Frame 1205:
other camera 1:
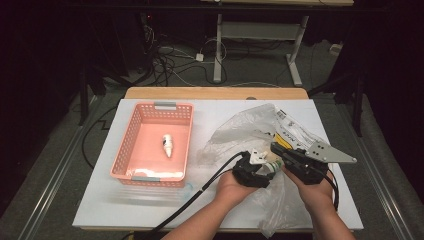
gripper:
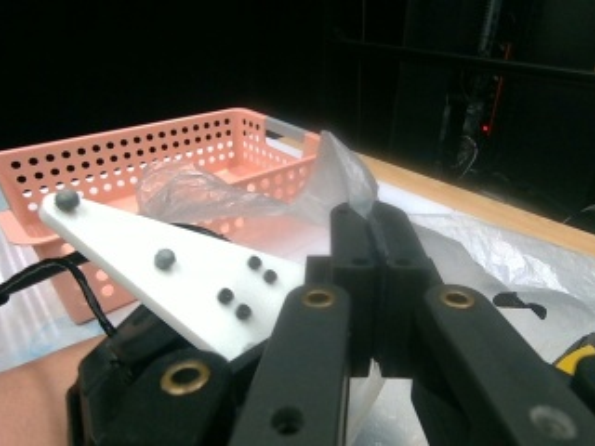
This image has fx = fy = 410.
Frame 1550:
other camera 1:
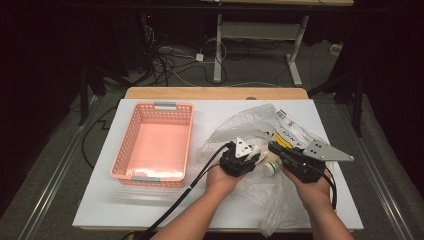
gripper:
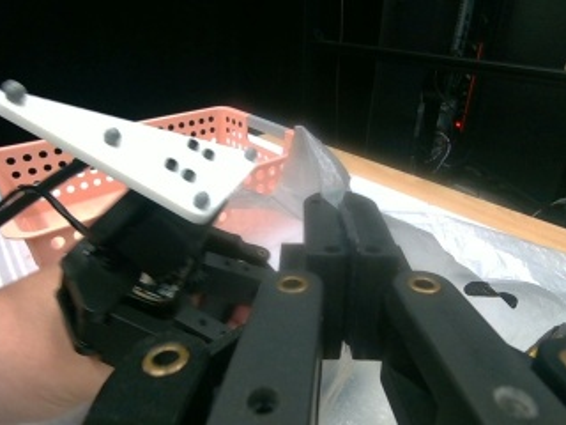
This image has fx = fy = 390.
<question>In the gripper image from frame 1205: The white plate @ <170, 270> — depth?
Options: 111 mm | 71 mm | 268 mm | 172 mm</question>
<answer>111 mm</answer>
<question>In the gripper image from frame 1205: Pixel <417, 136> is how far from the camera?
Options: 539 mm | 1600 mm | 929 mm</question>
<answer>1600 mm</answer>
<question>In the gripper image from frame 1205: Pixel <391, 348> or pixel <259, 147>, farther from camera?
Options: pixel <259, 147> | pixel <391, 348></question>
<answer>pixel <259, 147></answer>
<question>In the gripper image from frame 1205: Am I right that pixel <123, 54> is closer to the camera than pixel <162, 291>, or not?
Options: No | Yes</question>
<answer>No</answer>
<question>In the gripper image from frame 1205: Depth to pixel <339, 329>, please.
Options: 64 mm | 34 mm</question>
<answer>64 mm</answer>
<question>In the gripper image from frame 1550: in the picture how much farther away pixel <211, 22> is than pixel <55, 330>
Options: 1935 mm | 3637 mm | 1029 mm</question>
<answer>1029 mm</answer>
